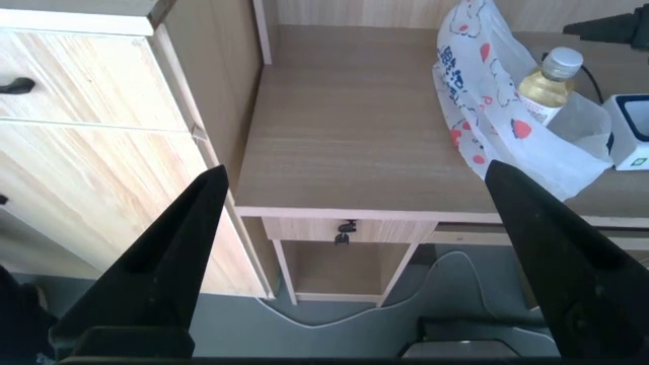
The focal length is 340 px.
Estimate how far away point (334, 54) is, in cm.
62.6
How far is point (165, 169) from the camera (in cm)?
44.8
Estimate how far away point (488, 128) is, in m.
0.440
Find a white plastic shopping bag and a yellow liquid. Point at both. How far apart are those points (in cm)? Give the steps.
White plastic shopping bag: at (560, 153), depth ≈ 38.9 cm
Yellow liquid: at (546, 91), depth ≈ 39.6 cm
Offset across the image ≈ 7.5 cm
Depth offset = 39.6 - 38.9 = 0.7 cm
Total distance = √(offset across the image² + depth offset²) = √(7.5² + 0.7²) = 7.5 cm
